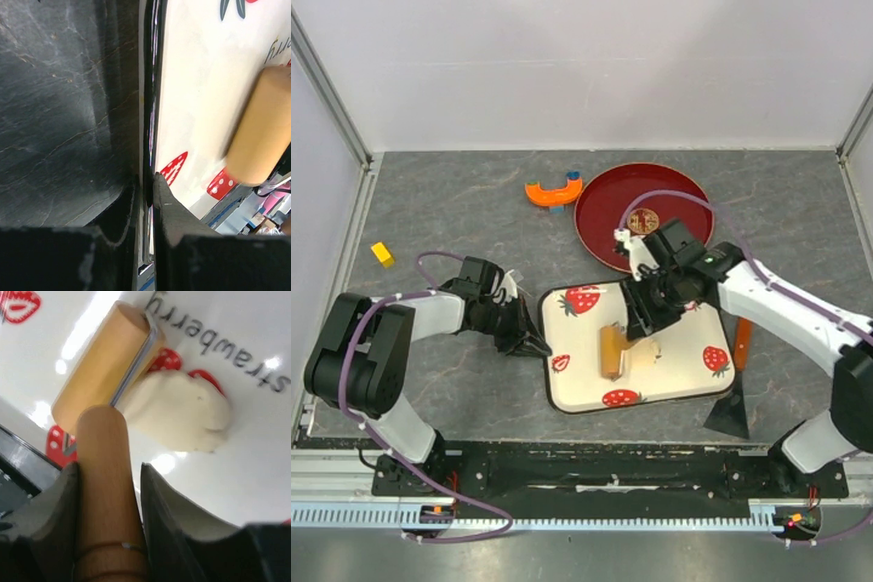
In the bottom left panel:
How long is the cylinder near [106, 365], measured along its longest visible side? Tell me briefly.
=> About 9.5 cm.
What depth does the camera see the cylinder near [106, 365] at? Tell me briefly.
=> 18.1 cm from the camera.
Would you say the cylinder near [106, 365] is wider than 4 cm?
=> No
